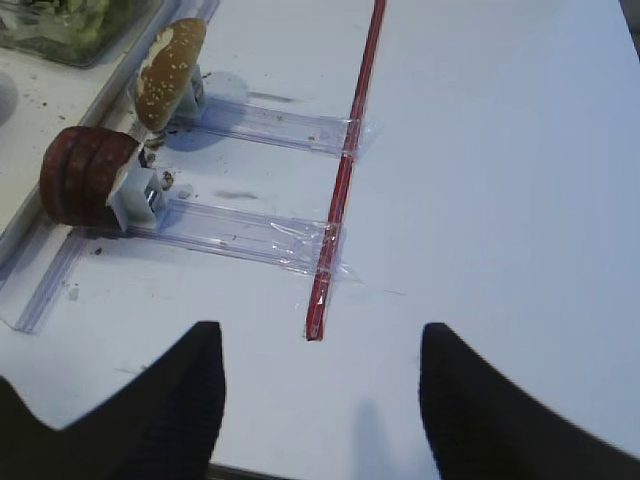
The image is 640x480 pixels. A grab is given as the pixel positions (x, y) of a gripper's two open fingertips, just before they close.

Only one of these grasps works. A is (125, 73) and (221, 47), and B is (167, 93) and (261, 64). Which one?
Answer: A

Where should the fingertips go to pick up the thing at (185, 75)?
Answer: [[135, 68], [216, 89]]

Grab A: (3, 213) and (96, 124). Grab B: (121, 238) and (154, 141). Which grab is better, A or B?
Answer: B

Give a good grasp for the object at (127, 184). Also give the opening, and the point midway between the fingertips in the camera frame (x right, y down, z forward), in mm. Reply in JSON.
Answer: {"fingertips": [[25, 212], [167, 162]], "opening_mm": 89, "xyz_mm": [-142, -25, 314]}

